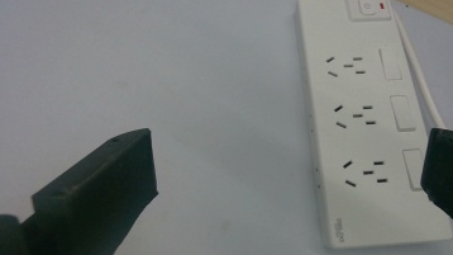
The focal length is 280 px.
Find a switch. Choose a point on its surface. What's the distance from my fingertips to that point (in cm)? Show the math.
Where the fingertips would meet: pixel (283, 136), depth ~ 11.2 cm
Switch: pixel (406, 124), depth ~ 20.8 cm
Ahead = object depth - fingertip depth = 20.8 - 11.2 = 9.6 cm
Right of the fingertips ~ 10.1 cm
Down from the fingertips ~ -0.3 cm
Distance = sqrt(ahead**2 + right**2 + down**2) = sqrt(9.6**2 + 10.1**2 + (-0.3)**2) = 13.9 cm
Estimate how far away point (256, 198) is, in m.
0.215
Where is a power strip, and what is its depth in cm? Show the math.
Position in the image: (368, 137)
Edges: (310, 126), (420, 111)
Apparent span = sqrt((420 - 310)**2 + (126 - 111)**2) = 111 px
True span ~ 8.6 cm
Depth = focal length * true span / apparent span = 280 * 8.6 / 111 = 21.7 cm
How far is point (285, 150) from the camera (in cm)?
22.9
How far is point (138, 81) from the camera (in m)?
0.248
